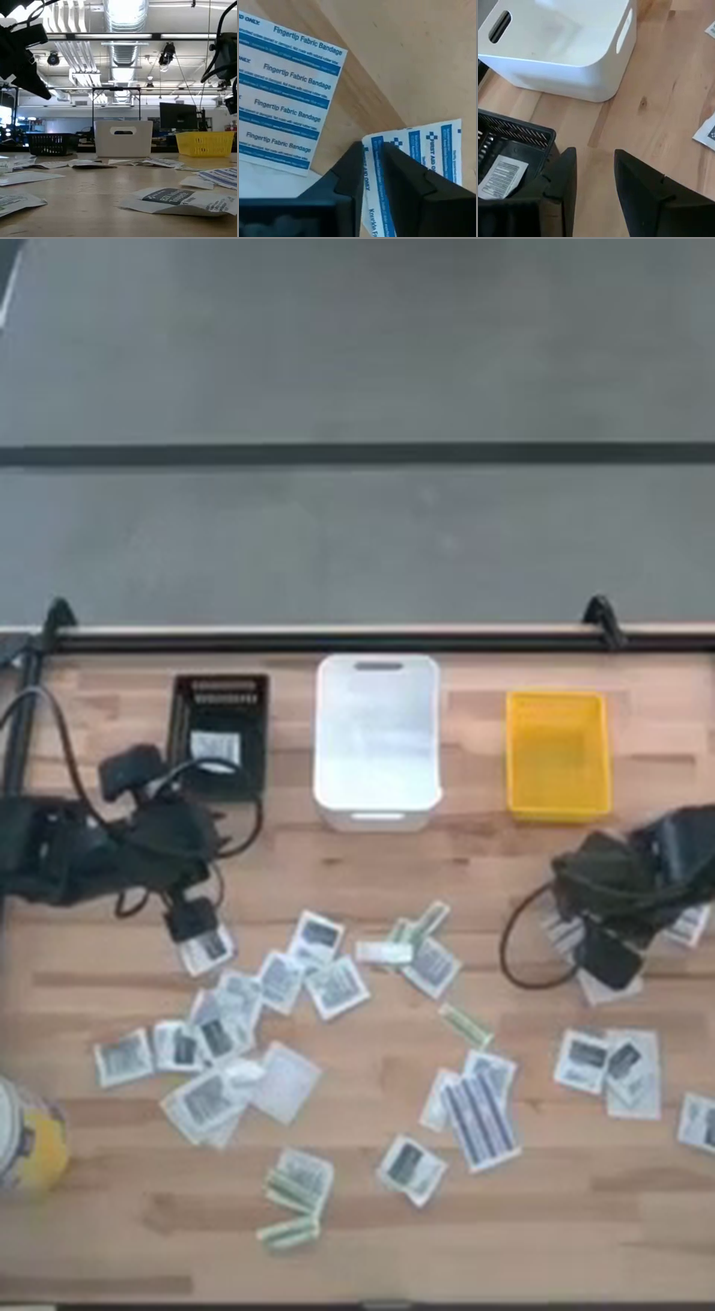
What is the forward (approach-axis) distance from the jaw tips to the black bin at column 478, row 158?
15.9 centimetres ahead.
How far above or below the gripper's pointing line is the black bin at column 478, row 158 in the wrist camera image?
I'd say 9.3 centimetres down.
Which way must you shift to be aligned with the black bin at column 478, row 158: left or right?
From what I can see, left.
